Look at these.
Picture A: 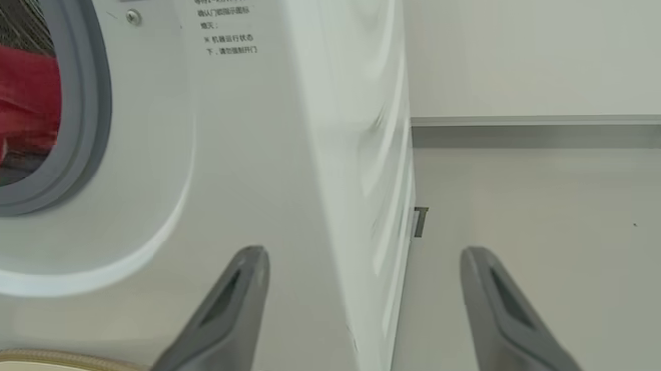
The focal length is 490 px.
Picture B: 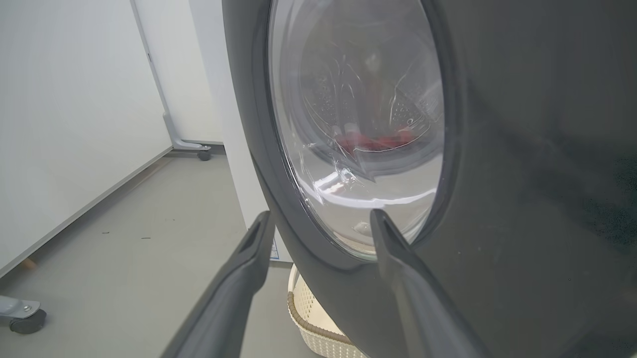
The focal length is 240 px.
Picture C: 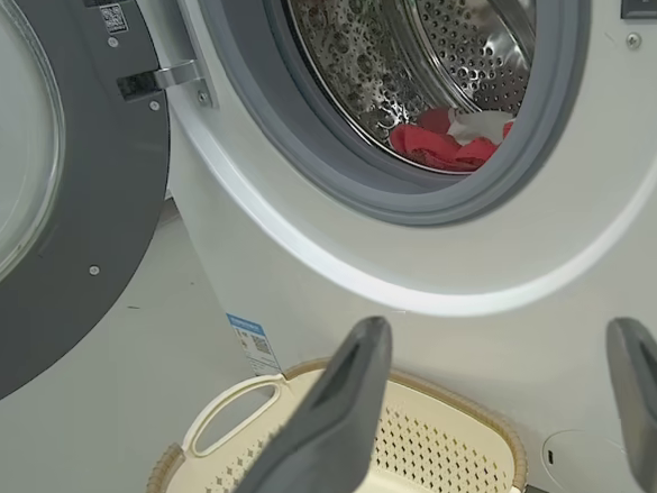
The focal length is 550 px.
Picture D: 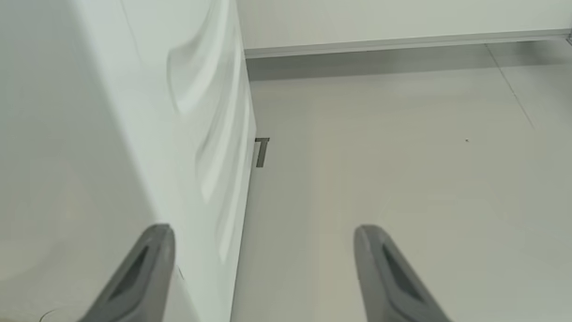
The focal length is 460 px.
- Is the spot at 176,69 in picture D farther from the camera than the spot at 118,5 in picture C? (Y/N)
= N
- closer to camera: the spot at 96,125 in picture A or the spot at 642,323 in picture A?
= spot at 96,125 in picture A
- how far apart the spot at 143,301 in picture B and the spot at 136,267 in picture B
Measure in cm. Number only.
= 8.8
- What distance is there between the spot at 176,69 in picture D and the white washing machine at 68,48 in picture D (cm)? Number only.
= 13.1
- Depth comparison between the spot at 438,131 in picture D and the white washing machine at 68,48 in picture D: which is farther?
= spot at 438,131 in picture D
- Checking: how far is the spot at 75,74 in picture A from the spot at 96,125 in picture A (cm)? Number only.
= 3.5
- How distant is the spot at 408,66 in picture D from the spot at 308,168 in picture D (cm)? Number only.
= 37.2
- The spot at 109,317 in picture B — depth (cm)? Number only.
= 43.3
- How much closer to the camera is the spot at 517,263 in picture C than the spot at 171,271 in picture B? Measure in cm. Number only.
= 12.6
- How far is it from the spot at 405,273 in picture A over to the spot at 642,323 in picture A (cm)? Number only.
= 31.2
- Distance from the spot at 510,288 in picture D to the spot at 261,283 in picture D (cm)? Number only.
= 28.7
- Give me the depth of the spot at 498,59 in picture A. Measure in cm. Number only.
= 85.0
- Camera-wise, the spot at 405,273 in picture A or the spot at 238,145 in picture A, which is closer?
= spot at 238,145 in picture A
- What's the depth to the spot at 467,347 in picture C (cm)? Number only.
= 45.8
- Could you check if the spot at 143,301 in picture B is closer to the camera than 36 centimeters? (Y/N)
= N
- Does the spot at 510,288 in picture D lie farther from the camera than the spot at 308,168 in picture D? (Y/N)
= N
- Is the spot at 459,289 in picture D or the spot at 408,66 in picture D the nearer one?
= spot at 459,289 in picture D
